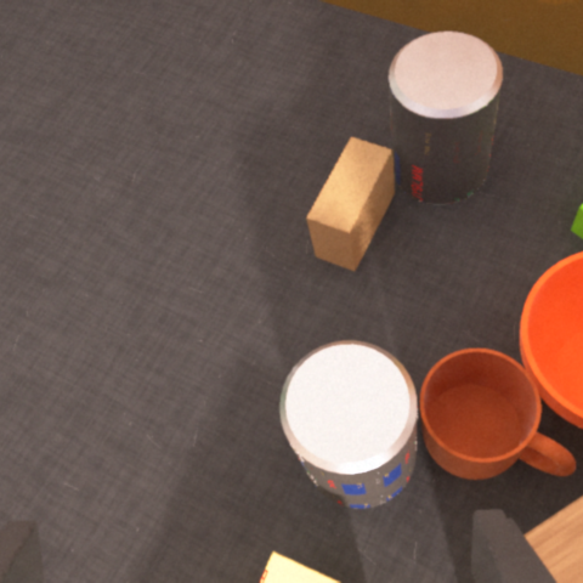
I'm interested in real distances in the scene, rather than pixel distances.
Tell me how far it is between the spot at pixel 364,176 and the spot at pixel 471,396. 16.8 cm
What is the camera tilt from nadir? 27 deg
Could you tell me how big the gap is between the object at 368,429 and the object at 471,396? 0.4 cm
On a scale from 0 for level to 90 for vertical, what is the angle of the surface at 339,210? 0 deg
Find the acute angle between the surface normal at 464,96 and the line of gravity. 0 deg
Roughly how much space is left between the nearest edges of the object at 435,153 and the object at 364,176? 0.6 cm
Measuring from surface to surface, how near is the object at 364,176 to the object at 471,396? 10.9 cm
